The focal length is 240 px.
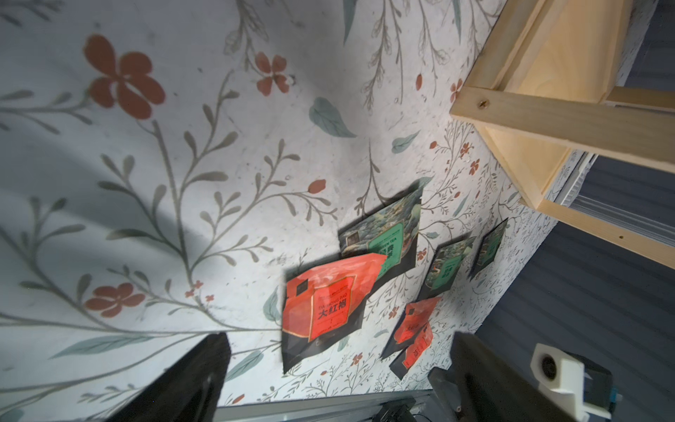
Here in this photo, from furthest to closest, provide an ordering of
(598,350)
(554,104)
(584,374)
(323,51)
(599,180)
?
(599,180) > (598,350) > (584,374) > (554,104) > (323,51)

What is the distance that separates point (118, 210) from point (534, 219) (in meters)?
0.66

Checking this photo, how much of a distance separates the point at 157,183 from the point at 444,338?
56.1 centimetres

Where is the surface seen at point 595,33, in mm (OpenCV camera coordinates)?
(230, -148, 209)

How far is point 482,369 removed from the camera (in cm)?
7.5

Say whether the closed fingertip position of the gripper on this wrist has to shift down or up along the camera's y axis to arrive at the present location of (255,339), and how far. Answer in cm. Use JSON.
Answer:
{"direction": "down", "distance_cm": 2.8}

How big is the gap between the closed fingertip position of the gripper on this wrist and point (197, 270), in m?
0.07

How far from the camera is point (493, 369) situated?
0.07m

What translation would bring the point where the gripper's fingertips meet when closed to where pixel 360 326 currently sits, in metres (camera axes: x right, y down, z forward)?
(0.022, 0.052, 0.128)

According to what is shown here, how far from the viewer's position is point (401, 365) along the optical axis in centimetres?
36.4

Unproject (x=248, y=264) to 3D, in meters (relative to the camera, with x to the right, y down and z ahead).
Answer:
(-0.047, 0.027, 0.125)

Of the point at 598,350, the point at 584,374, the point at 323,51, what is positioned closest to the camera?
the point at 323,51

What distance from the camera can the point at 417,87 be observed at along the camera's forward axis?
0.14 m

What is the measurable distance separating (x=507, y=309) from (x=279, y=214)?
2.868ft

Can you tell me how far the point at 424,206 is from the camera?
0.21 meters

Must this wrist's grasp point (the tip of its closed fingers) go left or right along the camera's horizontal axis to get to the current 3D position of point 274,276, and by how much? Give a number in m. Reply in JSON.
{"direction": "left", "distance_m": 0.037}

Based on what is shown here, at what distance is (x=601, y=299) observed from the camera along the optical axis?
644mm

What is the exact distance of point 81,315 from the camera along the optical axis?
0.294ft

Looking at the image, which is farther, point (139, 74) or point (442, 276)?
point (442, 276)

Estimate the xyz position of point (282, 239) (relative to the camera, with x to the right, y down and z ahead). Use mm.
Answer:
(-30, 15, 131)

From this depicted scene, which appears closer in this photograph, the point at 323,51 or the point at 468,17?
the point at 323,51

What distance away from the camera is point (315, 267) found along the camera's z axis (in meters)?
0.15

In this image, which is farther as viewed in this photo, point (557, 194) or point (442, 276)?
point (557, 194)

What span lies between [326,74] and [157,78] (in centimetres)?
6.3

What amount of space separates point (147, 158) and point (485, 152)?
26.2 centimetres

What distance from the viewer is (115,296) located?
9.3 cm

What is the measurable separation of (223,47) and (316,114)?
1.71 inches
